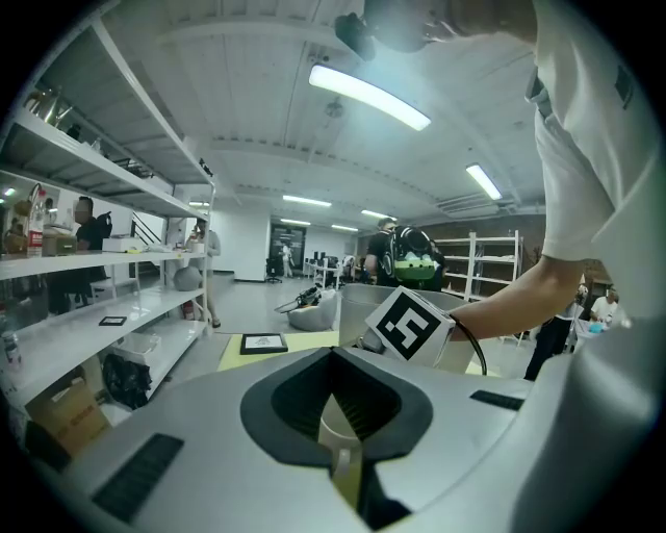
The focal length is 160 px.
Between the spot at pixel (450, 183) and the spot at pixel (327, 228), what's the distance (metres)? Digits only.
4.14
How far does the camera sit from the spot at pixel (326, 224) (metres)? Digits only.
5.61
Do you think the spot at pixel (475, 269) or the spot at pixel (262, 285) is closer to the camera?
spot at pixel (475, 269)
Which has the larger depth value, the spot at pixel (435, 235) or the spot at pixel (450, 183)?
spot at pixel (435, 235)
Can you tell how far the spot at pixel (246, 310) is from the camera (metres)? Digits only.
2.72
Give me the depth of the spot at pixel (327, 228). Report lengths in metres. Digits only.
5.80
How far is the spot at pixel (326, 224) located from the spot at pixel (262, 285) (metres)? Digits only.
3.07
